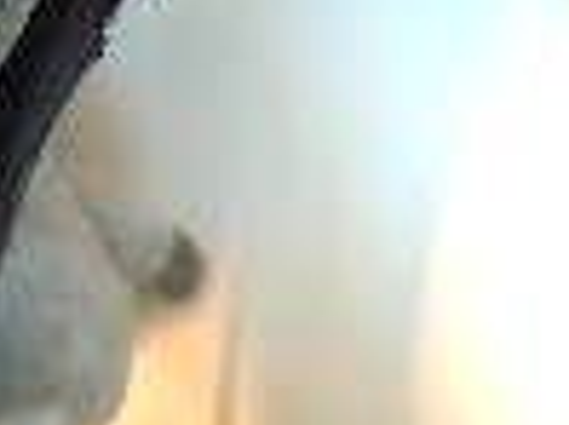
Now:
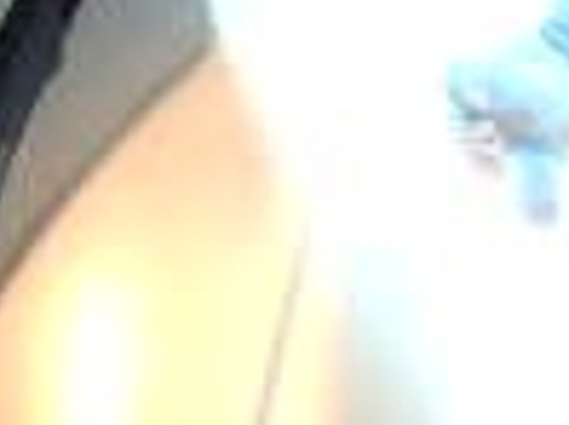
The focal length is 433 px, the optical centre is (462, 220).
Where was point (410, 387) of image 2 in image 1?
[426, 117]
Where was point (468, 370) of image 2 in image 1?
[527, 113]
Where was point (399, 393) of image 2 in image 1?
[404, 124]
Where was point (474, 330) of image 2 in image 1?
[536, 45]
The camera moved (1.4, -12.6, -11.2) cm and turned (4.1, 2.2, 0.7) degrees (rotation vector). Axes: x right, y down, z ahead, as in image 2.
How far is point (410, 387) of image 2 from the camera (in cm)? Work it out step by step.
Same point in image 1: (426, 117)
Lens distortion: too large to triangulate
Depth ≈ 25.3 cm
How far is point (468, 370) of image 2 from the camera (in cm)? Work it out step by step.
Same point in image 1: (527, 113)
Lens distortion: small
Without the rotation = (527, 113) rotated by (-4.1, -2.2, -0.7) degrees = (508, 145)
Shift in y = 145 − 370 = -225 px
Pixels from centre = 145 − 220 = -75 px
Depth = (focal length × move down − pixels from centre × move ahead) ÷ shift = (433 × (-12.6) − (-75) × (-11.2)) ÷ (-225) = (-5455.8 − 840) ÷ (-225) = -6295.8 ÷ (-225) = 28.0 cm
